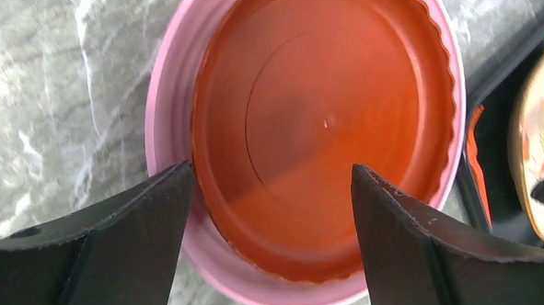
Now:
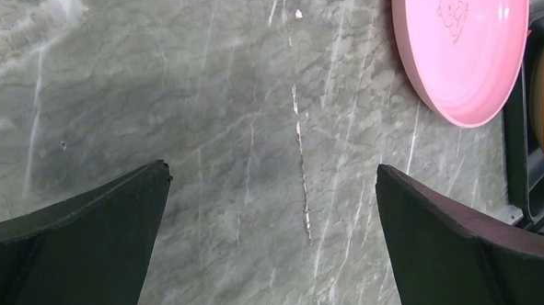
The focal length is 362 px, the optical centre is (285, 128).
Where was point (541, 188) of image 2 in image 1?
hidden
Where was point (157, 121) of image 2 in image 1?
out of view
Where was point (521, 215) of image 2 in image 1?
hidden
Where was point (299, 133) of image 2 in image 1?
out of view
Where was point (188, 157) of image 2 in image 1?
out of view
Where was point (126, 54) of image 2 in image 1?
out of view
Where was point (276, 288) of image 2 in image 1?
out of view
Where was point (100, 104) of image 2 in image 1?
out of view
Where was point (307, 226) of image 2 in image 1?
out of view
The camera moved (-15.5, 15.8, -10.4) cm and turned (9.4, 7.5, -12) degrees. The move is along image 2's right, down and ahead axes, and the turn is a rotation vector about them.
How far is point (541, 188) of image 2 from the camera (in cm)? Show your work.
Same point in image 1: hidden, so can't triangulate
Depth by eye: about 46.4 cm
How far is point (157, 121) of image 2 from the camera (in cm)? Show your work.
Same point in image 1: out of view, so can't triangulate
Depth by eye: about 17.2 cm
